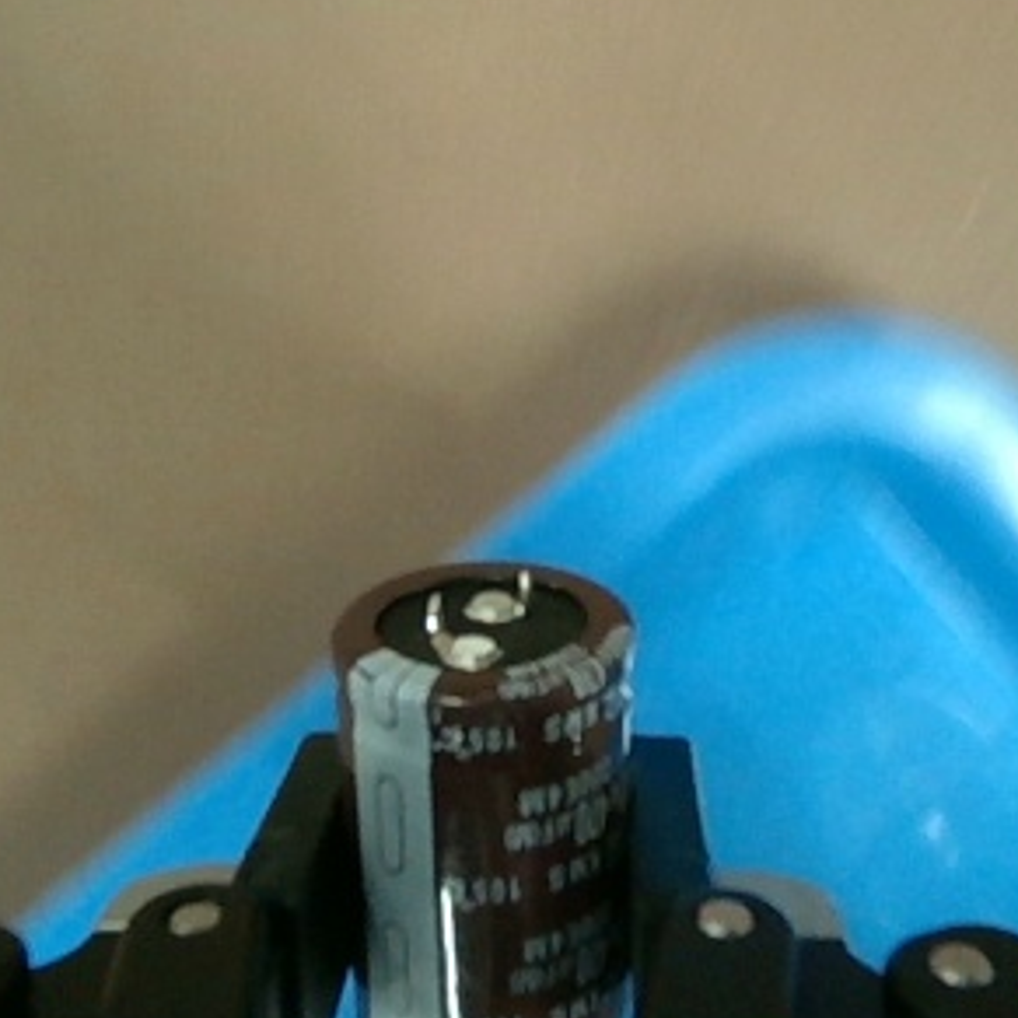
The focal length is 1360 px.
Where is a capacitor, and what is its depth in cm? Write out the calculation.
Pixel: (488, 827)
Endpoints: (358, 830), (627, 830)
Span in the image = 627 − 358 = 269 px
Real span ≈ 2.6 cm
Distance = focal length × real span / span in the image = 1360 × 2.6 / 269 = 13.1 cm
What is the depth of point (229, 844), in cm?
18.5
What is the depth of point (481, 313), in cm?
21.0
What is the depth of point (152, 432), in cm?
21.2
